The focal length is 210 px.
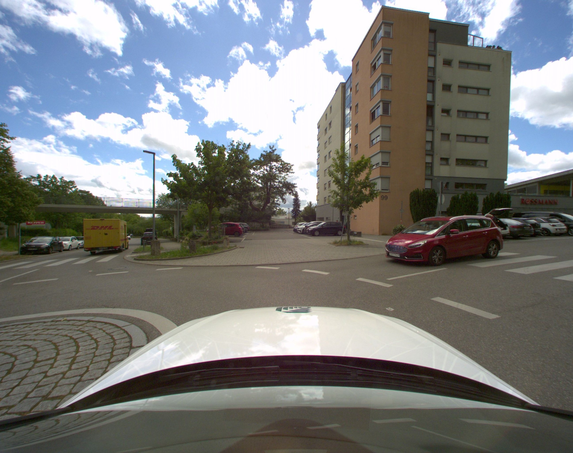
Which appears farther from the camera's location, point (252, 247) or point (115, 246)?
point (115, 246)

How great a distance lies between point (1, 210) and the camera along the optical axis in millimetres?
13354

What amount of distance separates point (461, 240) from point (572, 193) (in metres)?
45.6

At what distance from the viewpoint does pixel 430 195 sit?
57.8ft

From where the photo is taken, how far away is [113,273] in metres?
8.42

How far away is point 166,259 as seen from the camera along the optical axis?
11149 millimetres

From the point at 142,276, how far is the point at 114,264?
5.02 meters

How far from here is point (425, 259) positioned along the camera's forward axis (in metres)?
7.16

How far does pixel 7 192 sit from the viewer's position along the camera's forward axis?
14.3 metres

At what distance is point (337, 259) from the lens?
9104 mm

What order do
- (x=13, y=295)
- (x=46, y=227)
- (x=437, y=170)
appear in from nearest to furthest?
(x=13, y=295) < (x=437, y=170) < (x=46, y=227)

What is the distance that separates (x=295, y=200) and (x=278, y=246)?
5732cm

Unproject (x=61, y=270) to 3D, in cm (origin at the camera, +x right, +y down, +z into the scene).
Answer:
(-1006, 197, 940)

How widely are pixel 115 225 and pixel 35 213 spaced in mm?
5365

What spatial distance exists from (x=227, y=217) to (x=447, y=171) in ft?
113

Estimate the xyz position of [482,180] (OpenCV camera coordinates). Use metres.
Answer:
(22.26, -5.12, 24.92)

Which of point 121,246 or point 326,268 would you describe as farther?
point 121,246

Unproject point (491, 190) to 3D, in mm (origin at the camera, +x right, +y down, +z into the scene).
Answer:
(23621, -4012, 25157)

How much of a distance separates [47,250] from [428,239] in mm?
27301

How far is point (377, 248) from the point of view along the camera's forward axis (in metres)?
11.5

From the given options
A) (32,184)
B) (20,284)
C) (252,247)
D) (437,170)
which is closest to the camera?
(20,284)

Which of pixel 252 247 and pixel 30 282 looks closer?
pixel 30 282

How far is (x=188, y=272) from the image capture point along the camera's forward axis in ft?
25.8
